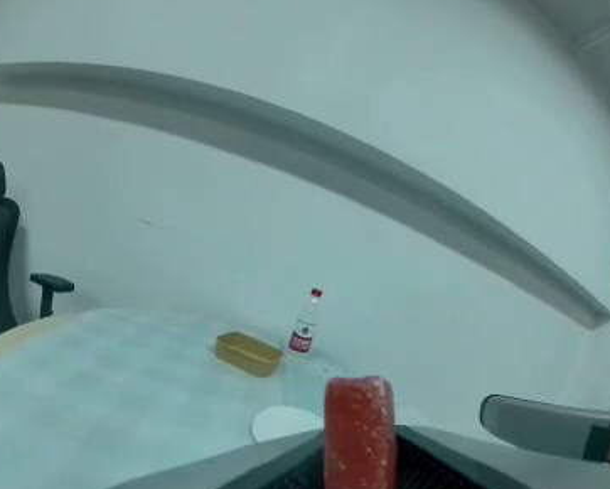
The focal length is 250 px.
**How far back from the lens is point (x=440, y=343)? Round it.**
39 inches.

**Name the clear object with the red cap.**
a plastic bottle

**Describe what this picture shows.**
A wide-angle view from a gripper with a red block-like object in front of it shows a table covered in a pale checkered cloth, with a bottle, a gold-colored container and a white round object on it, and a black chair by a white wall.

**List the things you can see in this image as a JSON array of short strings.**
["table with checkered cloth", "bottle", "gold-colored container", "white round object", "red block-like object", "black chair", "gripper", "white wall", "gray strip on wall"]

